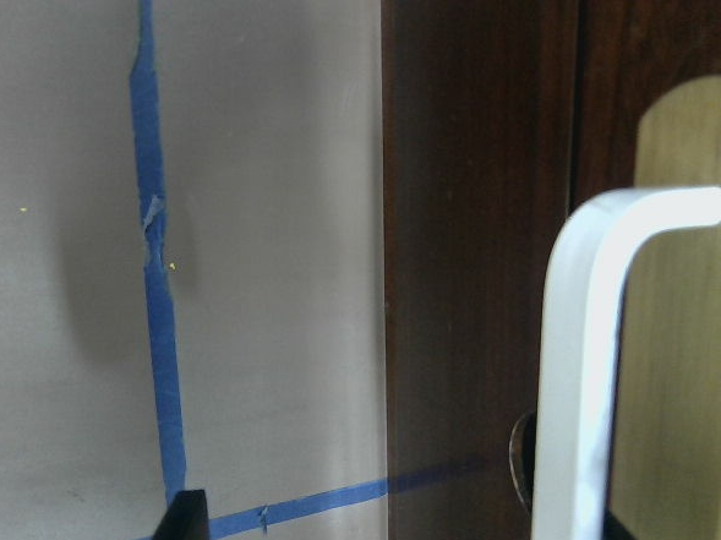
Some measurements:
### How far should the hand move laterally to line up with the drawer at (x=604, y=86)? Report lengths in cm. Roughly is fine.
right 6

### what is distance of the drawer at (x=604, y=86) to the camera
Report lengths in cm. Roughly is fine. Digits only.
14

